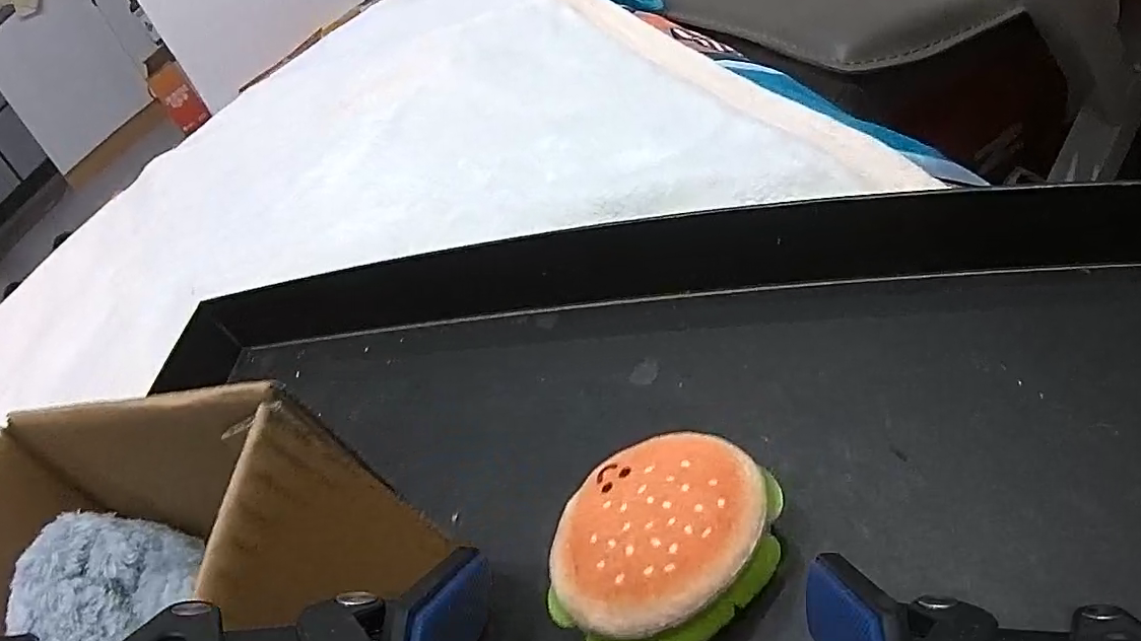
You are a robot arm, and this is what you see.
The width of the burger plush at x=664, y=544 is 60 millimetres.
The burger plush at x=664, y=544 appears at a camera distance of 177 millimetres.
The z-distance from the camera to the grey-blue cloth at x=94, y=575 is 176 millimetres.
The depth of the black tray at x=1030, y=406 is 198 millimetres.
